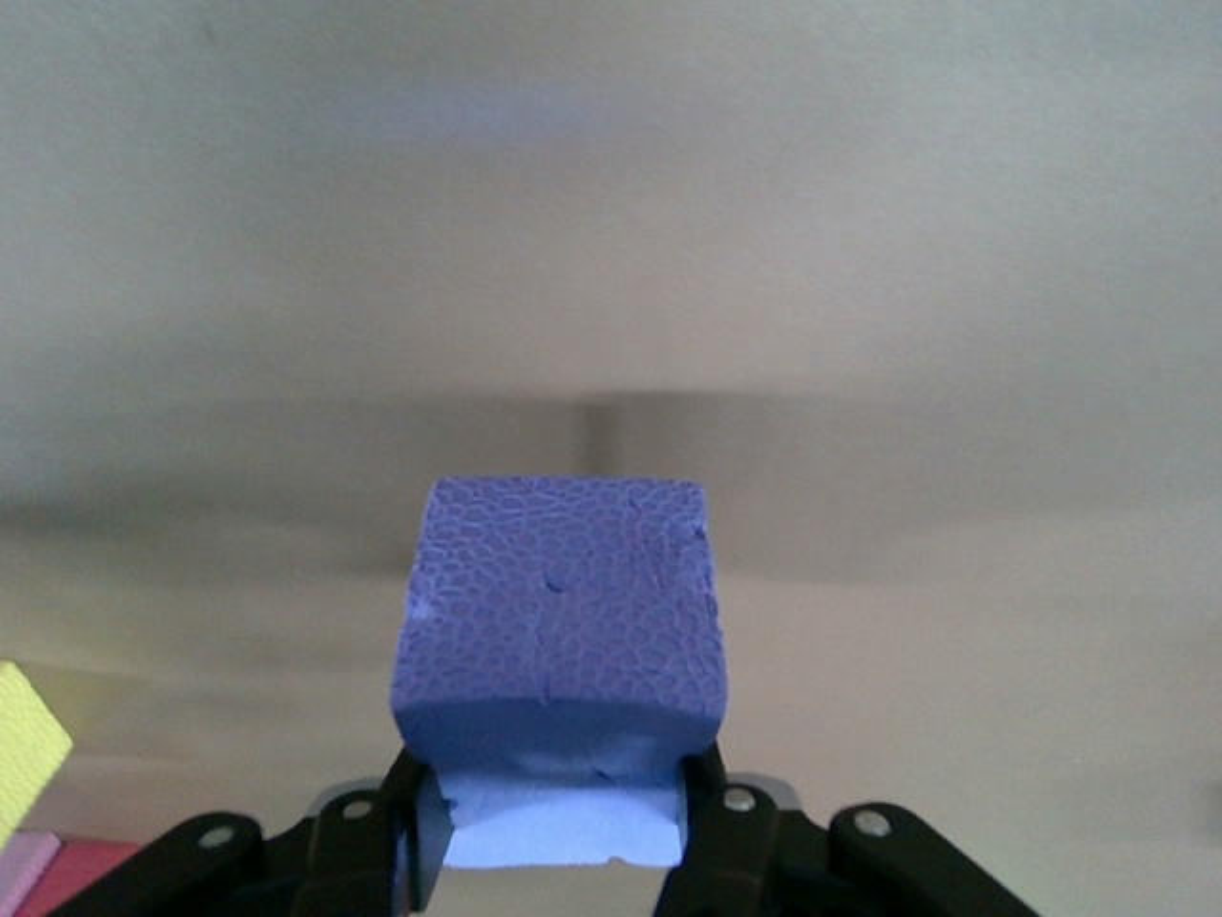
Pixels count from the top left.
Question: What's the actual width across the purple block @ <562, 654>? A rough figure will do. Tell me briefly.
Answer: About 6 cm.

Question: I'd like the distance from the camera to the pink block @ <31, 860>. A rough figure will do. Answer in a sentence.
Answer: Its depth is about 37 cm.

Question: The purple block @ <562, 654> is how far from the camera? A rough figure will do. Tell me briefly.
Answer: About 13 cm.

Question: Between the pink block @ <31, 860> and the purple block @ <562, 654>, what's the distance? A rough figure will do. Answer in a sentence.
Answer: That's roughly 40 cm.

